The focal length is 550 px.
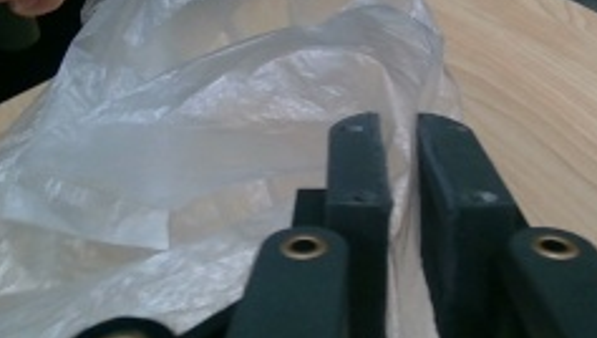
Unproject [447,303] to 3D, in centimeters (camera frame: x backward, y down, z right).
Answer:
(-7.7, 1.9, 2.1)

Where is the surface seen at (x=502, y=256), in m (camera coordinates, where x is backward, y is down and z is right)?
(-0.071, 0.011, 0.027)

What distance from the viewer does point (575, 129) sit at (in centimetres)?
35.4

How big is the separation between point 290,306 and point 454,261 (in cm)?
2.7

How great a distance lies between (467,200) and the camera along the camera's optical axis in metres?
0.075

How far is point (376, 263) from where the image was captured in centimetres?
7.9

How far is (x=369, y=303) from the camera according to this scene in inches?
3.11

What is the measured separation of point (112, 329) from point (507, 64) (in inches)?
16.06

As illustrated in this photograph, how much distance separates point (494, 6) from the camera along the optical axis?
46.2cm

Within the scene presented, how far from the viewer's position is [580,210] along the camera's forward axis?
12.48 inches

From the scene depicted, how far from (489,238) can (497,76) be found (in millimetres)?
363

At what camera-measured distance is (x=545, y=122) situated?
36.5 centimetres

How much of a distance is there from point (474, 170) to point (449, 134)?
0.014 meters

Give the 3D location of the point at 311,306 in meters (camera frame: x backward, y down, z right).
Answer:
(-0.060, 0.015, 0.002)

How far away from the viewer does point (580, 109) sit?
36.5cm

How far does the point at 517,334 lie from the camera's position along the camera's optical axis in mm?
66

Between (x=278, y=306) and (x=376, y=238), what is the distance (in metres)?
0.022
